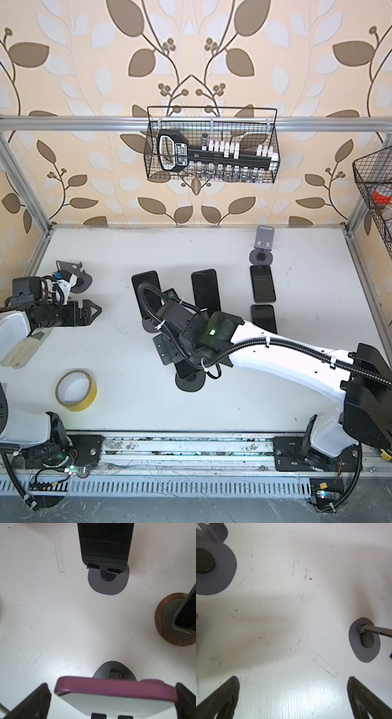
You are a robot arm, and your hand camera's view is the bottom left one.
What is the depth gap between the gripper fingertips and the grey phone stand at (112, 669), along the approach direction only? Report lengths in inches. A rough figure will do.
4 in.

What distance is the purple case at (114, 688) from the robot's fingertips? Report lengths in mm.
29 mm.

